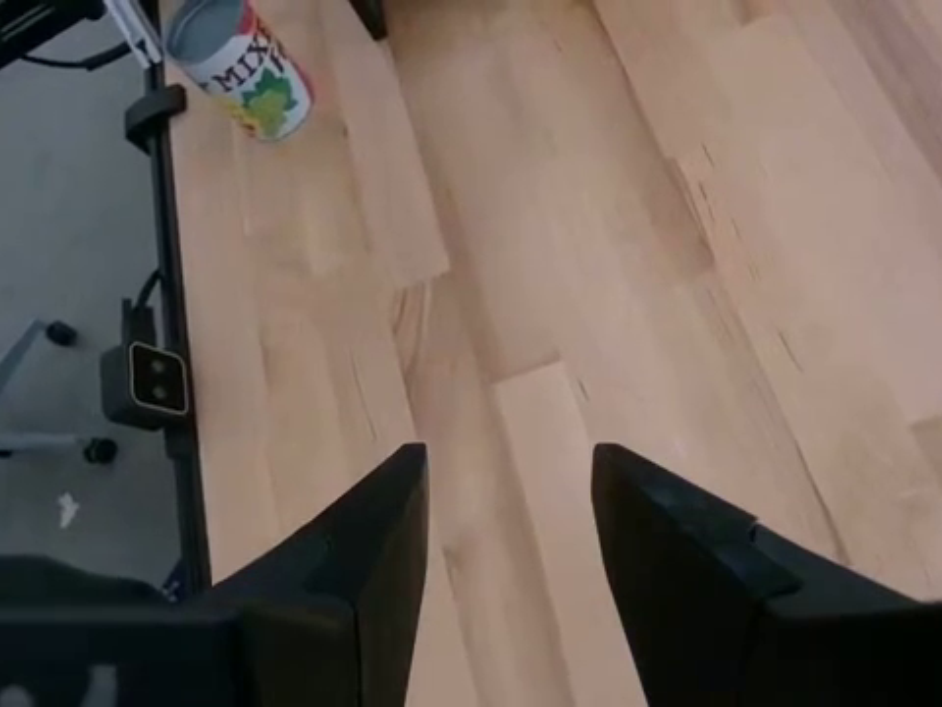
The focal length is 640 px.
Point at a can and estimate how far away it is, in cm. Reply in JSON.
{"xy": [224, 48], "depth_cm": 40.2}
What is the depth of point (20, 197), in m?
1.928
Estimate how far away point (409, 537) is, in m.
0.082
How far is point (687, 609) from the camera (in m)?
0.072
